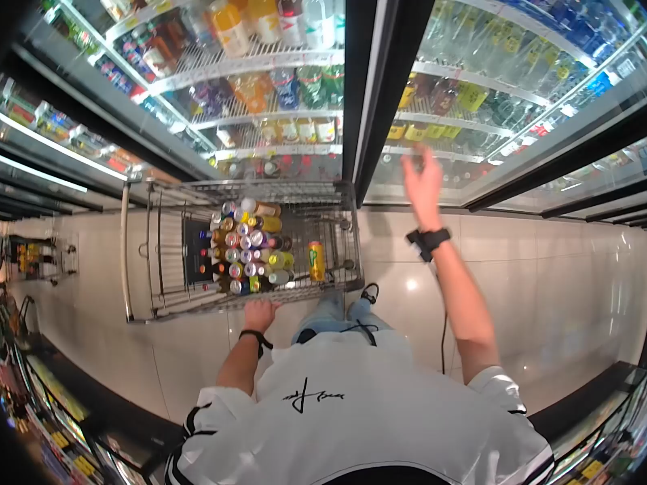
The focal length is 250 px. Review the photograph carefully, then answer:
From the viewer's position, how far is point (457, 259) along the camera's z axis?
38.4 centimetres

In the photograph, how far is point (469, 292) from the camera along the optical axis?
35.7 cm

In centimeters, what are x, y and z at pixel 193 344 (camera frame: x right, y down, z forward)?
(-95.0, 73.7, 151.5)

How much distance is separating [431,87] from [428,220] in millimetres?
556

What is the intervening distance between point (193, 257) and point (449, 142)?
1176 millimetres

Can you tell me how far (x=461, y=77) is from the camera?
476 millimetres

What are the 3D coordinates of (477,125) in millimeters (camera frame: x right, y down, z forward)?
(550, -418, 692)

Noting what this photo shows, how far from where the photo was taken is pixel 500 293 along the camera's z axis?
1416mm

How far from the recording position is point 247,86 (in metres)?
0.619

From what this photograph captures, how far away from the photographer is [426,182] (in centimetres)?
41.0

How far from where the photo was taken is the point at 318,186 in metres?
1.570

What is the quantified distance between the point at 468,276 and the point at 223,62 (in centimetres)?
74.4

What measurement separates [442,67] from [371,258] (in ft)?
3.894

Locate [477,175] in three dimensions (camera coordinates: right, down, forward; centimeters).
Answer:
(76.9, -33.6, 104.0)

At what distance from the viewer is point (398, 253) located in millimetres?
1460

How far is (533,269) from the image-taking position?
54.06 inches

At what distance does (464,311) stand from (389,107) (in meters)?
0.389

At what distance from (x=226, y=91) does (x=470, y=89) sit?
85.8cm
